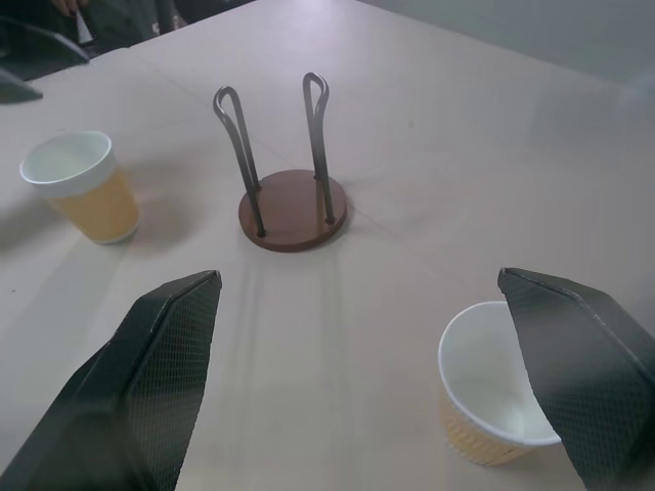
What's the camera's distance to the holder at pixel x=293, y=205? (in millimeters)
About 389 mm.

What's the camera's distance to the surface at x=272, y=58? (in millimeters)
About 623 mm.

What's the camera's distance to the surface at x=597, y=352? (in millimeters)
About 68 mm.

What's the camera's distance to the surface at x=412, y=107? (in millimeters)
About 503 mm.

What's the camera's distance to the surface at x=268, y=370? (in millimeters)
About 290 mm.

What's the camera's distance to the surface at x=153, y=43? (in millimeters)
About 699 mm.

